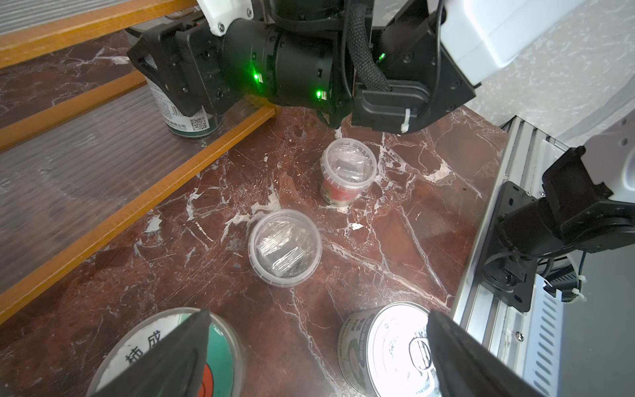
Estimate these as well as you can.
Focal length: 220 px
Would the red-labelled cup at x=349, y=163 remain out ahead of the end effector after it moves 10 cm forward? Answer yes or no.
yes

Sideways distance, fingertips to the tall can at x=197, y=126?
left 16 cm

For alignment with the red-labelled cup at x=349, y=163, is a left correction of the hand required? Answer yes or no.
no

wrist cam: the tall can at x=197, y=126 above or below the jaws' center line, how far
up 3 cm

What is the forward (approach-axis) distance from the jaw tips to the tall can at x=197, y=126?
24 cm

